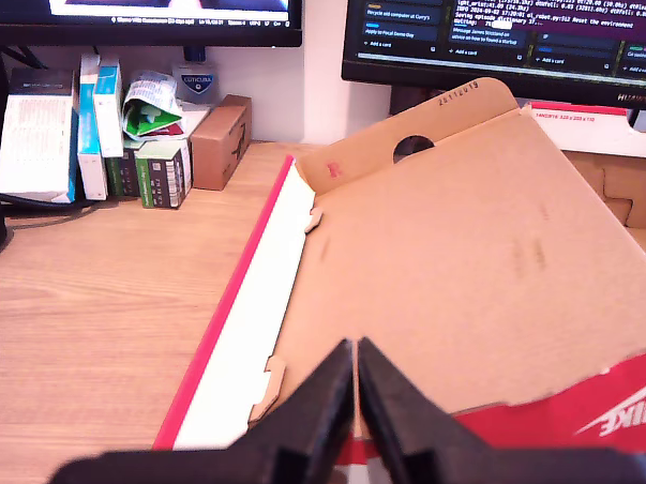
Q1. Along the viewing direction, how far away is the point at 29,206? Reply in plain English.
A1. That's 42 centimetres.

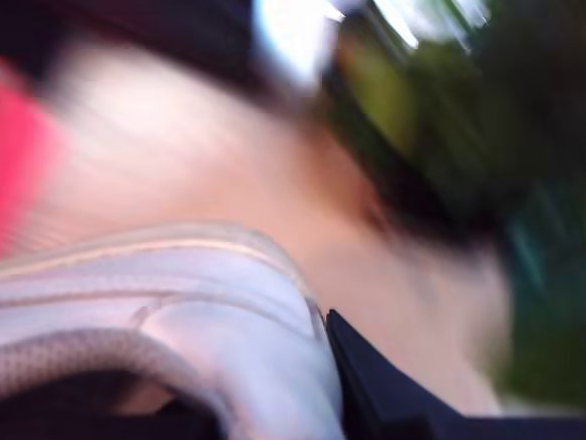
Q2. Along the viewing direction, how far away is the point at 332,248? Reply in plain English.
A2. That's 42 centimetres.

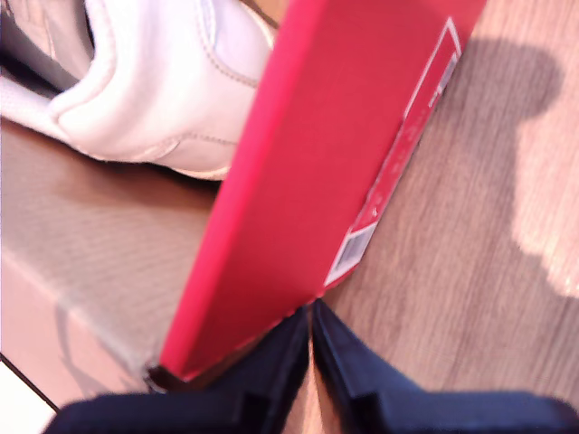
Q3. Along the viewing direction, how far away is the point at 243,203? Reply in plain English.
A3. That's 7 centimetres.

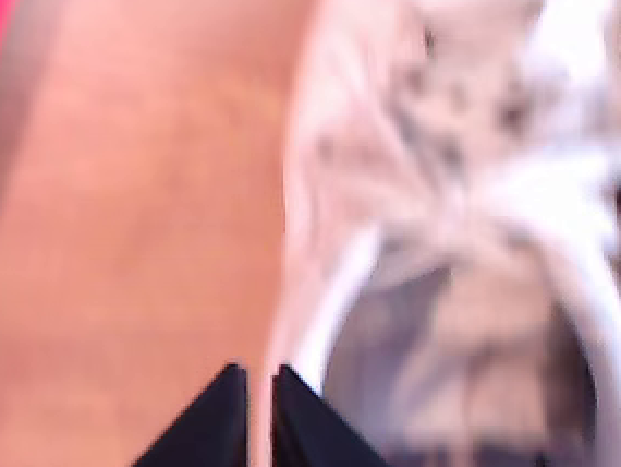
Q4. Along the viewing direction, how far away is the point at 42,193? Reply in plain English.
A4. That's 34 centimetres.

